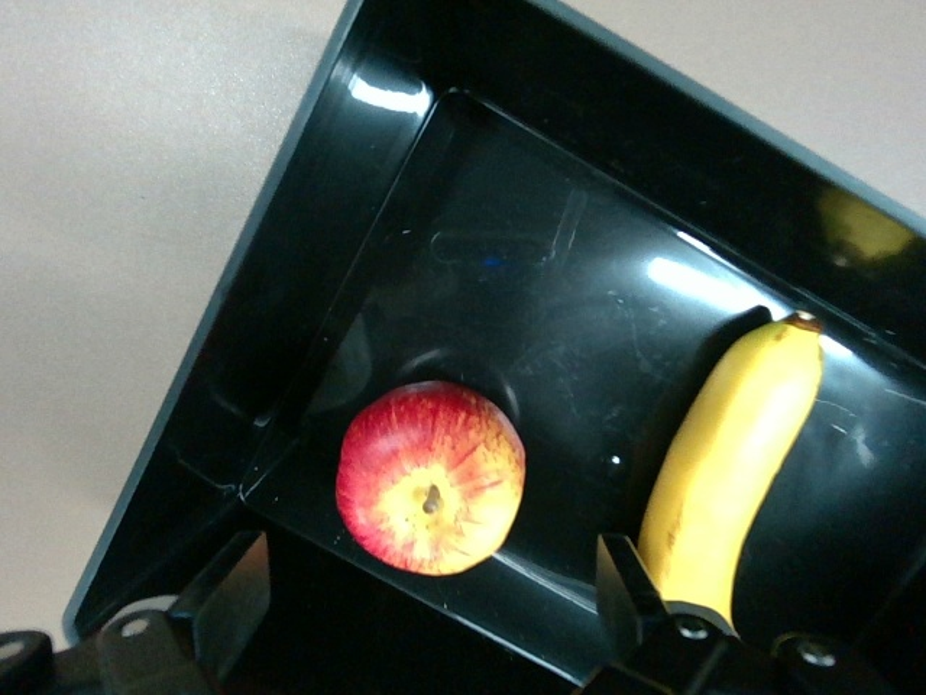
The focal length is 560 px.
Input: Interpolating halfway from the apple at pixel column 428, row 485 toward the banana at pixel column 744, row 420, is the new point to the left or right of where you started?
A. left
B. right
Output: B. right
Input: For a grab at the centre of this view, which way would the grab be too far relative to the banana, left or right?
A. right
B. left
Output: B. left
